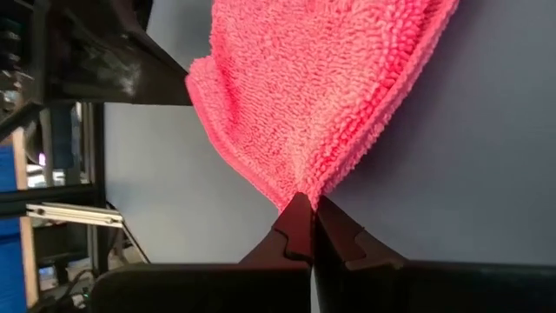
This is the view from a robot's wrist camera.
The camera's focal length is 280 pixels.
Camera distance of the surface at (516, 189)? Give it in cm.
8.3 cm.
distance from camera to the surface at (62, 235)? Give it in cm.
219.7 cm.
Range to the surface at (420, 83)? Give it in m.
0.108 m.
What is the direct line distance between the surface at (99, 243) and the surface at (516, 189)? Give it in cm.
60.8 cm.
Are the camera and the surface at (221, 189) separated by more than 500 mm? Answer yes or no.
No.
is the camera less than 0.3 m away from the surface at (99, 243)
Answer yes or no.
No.
